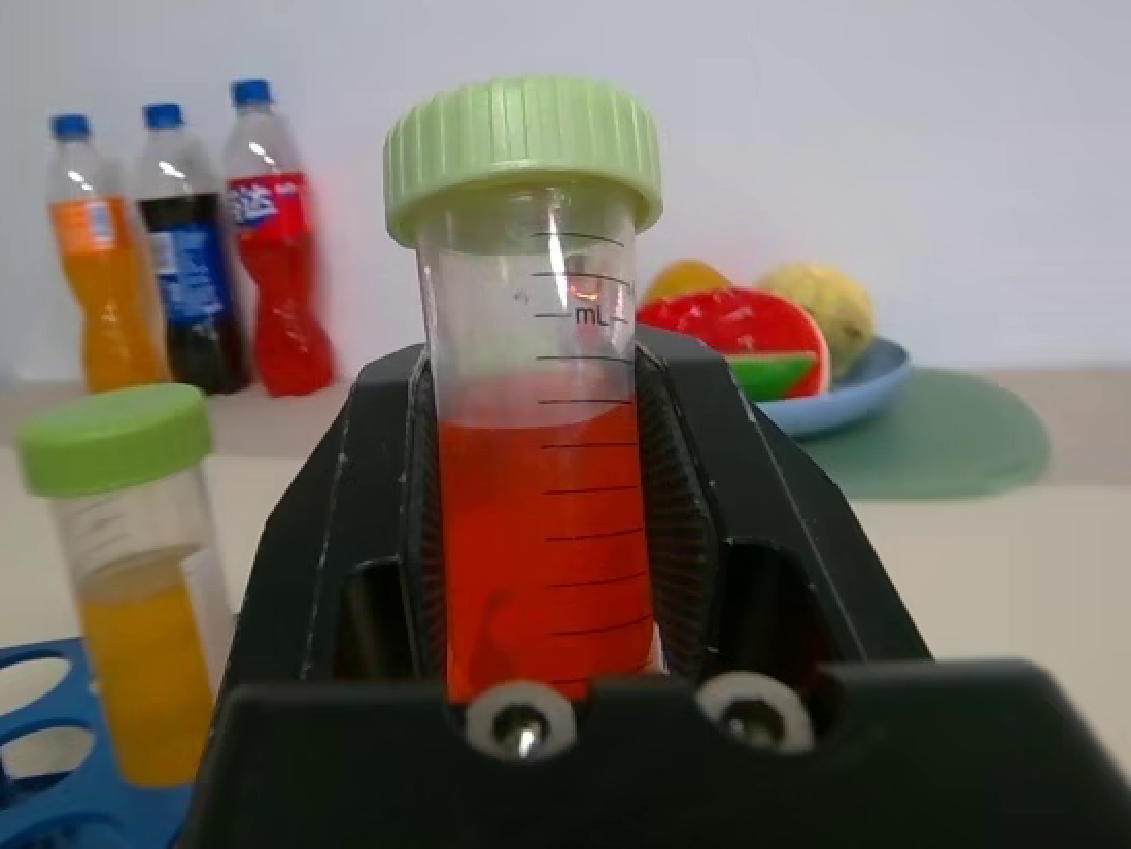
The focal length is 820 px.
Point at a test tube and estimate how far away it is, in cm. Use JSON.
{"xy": [112, 458], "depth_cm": 14.9}
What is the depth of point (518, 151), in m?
0.084
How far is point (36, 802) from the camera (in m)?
0.163
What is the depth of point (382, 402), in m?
0.089
